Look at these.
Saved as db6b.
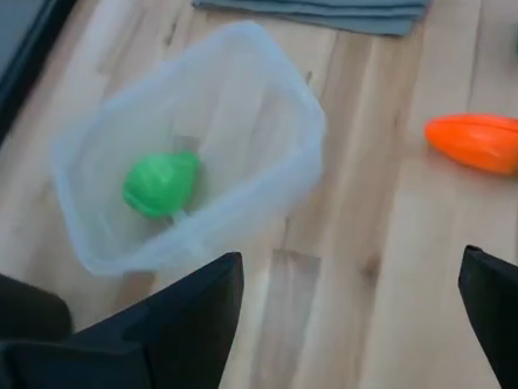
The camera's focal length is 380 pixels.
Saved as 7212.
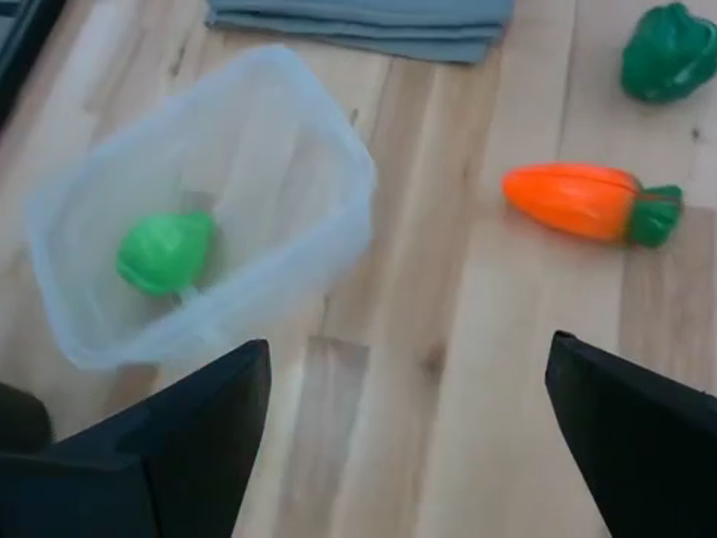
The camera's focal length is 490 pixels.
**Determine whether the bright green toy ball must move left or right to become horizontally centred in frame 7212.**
right

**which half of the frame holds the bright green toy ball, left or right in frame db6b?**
left

